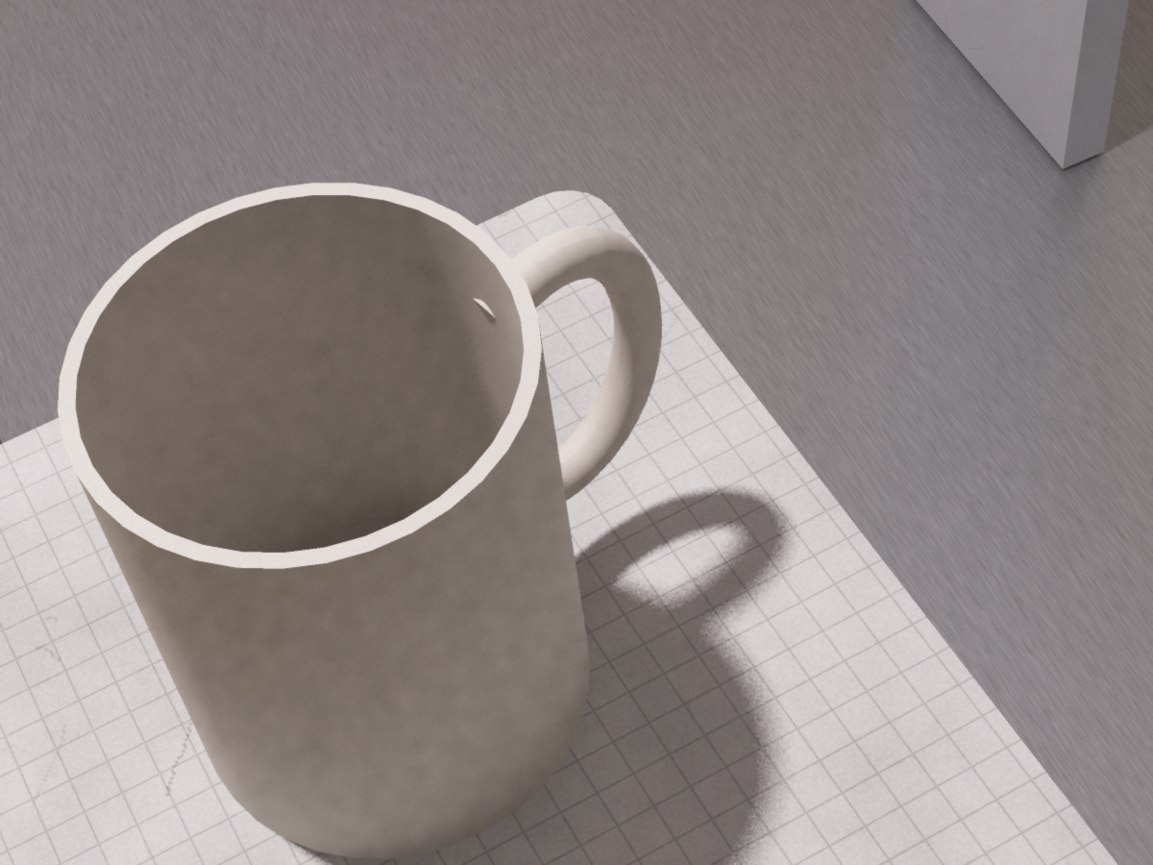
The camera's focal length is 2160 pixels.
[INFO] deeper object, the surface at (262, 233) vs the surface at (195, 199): The surface at (195, 199)
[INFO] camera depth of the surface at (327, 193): 39.1 centimetres
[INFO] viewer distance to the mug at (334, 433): 44.8 centimetres
